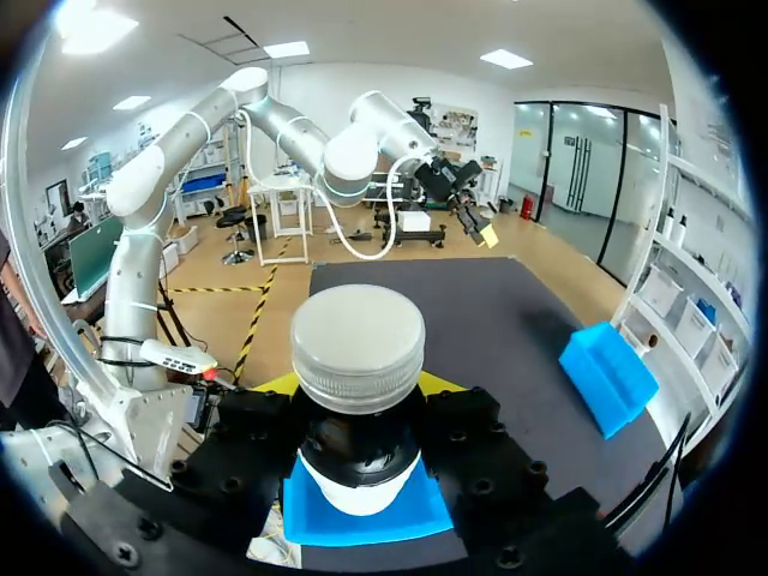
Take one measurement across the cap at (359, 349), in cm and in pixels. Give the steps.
Actual size ≈ 4.0 cm
Opposite edges: (293, 349), (424, 349)
Size in pixels = 424 − 293 = 131 px
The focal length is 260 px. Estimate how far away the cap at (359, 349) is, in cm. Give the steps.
Depth = focal length × actual size / size in pixels = 260 × 4.0 / 131 = 7.9 cm
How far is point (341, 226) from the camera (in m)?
3.061
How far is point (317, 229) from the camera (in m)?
2.963
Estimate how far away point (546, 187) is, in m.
3.349
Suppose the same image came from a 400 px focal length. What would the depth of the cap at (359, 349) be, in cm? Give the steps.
Depth = focal length × actual size / size in pixels = 400 × 4.0 / 131 = 12.2 cm
